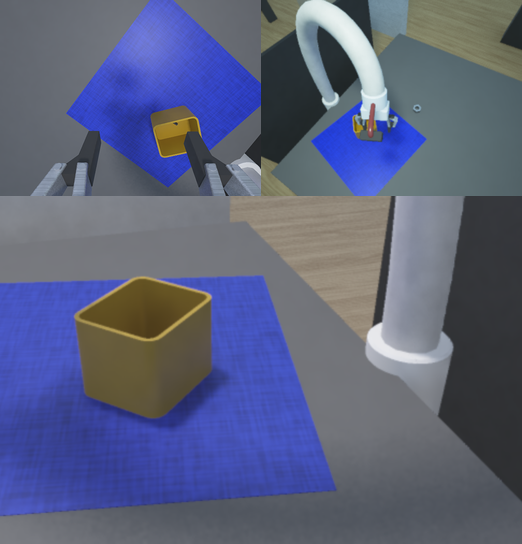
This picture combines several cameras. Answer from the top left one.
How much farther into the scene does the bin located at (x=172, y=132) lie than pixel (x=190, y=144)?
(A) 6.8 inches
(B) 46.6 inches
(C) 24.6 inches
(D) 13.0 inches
(D)
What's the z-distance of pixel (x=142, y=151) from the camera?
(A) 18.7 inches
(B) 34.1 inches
(A)
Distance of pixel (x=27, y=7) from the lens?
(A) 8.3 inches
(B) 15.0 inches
(B)
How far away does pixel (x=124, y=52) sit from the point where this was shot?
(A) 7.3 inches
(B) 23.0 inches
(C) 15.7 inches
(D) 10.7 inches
(C)
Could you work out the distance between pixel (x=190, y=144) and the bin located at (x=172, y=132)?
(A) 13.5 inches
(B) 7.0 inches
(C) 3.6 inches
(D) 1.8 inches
(A)
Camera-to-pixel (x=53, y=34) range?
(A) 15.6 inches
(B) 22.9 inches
(A)
